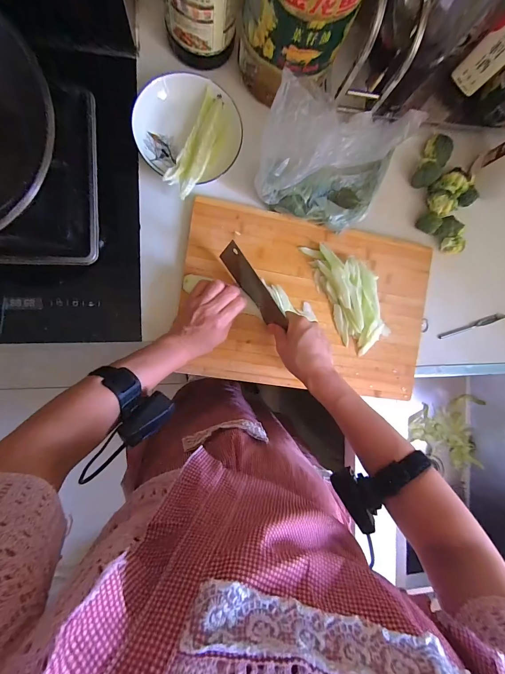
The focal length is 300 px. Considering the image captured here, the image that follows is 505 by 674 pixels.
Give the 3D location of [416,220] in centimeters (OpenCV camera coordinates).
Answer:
(32.3, -23.0, 58.8)

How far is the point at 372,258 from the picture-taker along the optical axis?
0.56m

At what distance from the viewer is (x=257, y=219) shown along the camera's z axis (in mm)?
527

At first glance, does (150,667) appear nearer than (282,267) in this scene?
Yes

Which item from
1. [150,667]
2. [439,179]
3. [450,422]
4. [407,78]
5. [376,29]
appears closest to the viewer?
[150,667]

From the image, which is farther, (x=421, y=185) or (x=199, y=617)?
(x=421, y=185)

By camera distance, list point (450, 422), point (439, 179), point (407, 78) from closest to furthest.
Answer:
point (407, 78), point (439, 179), point (450, 422)

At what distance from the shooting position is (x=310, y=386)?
41.1 centimetres

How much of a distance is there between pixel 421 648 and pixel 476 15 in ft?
2.16

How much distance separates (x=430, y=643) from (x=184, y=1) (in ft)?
2.30

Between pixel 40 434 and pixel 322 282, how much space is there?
46.2 cm

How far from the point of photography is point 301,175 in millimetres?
458

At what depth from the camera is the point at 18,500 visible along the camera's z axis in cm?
21.8

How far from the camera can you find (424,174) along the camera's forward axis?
56.7 cm

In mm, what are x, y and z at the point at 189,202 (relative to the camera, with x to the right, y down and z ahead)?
(-108, -230, 511)

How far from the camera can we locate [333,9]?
36.2 cm

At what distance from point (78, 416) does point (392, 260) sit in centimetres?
56.5

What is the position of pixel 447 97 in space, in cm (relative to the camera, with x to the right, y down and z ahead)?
(37.4, -45.9, 57.3)

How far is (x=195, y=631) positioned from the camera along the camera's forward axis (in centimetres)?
15.2

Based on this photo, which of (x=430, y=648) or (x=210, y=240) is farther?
(x=210, y=240)

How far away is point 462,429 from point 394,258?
0.60m

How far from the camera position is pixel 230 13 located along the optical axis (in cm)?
44.1

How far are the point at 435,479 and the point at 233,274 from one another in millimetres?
405
